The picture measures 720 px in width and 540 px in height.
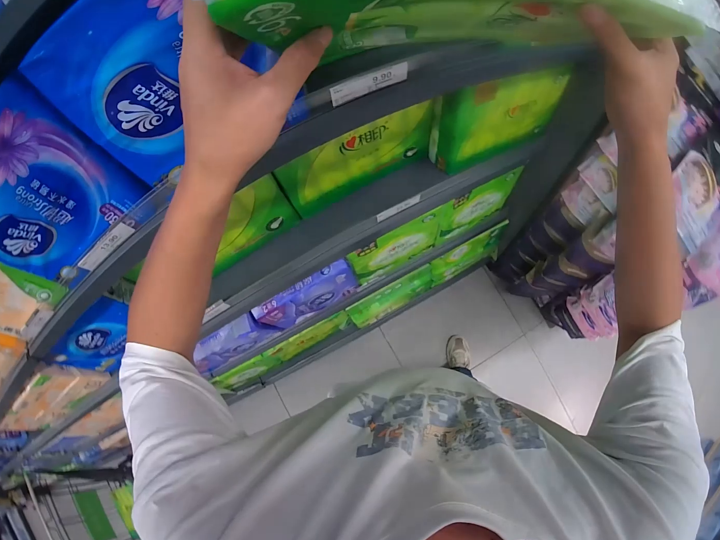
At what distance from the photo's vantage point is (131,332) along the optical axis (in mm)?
229

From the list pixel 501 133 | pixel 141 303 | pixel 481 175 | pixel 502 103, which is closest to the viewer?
pixel 141 303

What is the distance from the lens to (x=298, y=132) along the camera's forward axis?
342mm

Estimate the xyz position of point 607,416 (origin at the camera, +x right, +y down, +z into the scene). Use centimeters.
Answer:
(23.3, 13.8, 21.0)

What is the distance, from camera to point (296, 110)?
31.7 cm

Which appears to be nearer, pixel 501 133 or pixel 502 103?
pixel 502 103

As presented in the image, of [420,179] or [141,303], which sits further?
[420,179]

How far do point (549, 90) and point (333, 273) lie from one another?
66.6 cm

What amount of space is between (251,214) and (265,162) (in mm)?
237

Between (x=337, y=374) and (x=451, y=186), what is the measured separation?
43.45 inches

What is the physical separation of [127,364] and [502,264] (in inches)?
54.97

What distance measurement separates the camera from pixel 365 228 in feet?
2.177

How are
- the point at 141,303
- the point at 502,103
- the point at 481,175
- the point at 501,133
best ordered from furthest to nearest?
1. the point at 481,175
2. the point at 501,133
3. the point at 502,103
4. the point at 141,303

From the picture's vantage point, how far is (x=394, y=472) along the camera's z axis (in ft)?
0.711

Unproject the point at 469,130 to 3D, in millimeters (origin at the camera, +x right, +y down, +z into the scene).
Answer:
(206, -275, 552)

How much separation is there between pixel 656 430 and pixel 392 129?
60.0 cm

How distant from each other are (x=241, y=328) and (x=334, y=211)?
364 millimetres

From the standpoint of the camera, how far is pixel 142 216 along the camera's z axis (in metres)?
0.312

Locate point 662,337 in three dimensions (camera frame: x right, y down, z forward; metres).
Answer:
(0.283, 0.060, 0.192)

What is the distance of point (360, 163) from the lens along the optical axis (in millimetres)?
612

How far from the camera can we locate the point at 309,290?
0.783m

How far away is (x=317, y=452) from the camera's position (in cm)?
24.4

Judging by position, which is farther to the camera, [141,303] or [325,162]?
[325,162]
